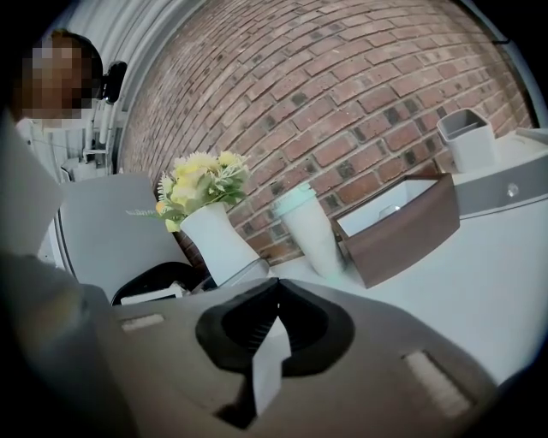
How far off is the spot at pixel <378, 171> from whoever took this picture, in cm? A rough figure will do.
It's 28 cm away.
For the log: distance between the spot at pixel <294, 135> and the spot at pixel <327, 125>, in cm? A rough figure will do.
Somewhere around 9 cm.
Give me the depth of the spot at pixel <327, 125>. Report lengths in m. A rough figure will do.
It's 0.29 m away.
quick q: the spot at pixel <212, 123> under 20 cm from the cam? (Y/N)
N
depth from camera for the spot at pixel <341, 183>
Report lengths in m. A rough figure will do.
About 0.32 m from the camera.
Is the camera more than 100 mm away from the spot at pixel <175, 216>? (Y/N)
Y
